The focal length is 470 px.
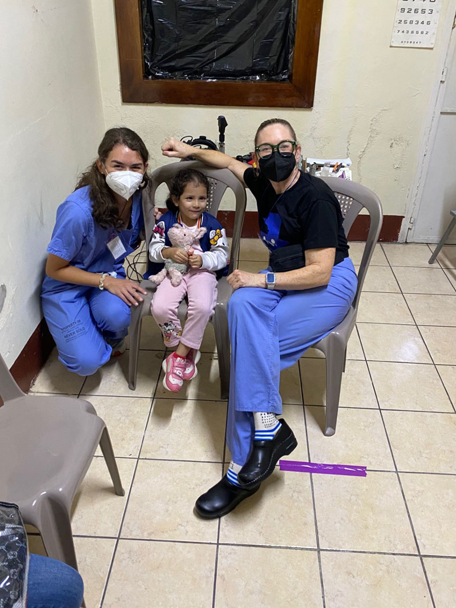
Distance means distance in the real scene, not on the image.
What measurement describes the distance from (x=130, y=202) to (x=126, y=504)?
1.19 meters

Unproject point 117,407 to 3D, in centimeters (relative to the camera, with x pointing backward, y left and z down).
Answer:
(-201, 47, 44)

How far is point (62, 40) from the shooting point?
2.32 meters

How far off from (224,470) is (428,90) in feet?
8.54

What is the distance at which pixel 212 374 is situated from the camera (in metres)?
2.20

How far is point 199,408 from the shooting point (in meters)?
2.01

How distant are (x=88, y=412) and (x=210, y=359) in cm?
94

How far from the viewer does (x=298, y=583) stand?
1.41 metres

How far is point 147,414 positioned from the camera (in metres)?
1.97

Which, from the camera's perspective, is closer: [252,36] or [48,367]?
[48,367]

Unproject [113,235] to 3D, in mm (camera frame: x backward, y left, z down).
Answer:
(-2003, 491, -295)

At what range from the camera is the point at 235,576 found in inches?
56.1

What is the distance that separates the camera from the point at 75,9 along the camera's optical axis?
2.48m

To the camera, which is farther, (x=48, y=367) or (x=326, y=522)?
(x=48, y=367)

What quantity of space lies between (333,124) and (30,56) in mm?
1859

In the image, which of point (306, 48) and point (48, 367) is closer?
point (48, 367)

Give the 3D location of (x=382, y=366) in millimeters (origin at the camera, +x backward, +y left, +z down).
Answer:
(-2253, -743, 302)

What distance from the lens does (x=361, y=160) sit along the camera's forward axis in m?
3.14

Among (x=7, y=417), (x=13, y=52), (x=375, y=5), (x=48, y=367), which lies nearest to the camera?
(x=7, y=417)

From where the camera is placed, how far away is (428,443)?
6.13 feet

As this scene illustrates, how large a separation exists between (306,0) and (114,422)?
2.51 m

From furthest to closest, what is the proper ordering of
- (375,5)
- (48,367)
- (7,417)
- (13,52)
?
(375,5)
(48,367)
(13,52)
(7,417)

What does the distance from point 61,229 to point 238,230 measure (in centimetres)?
76
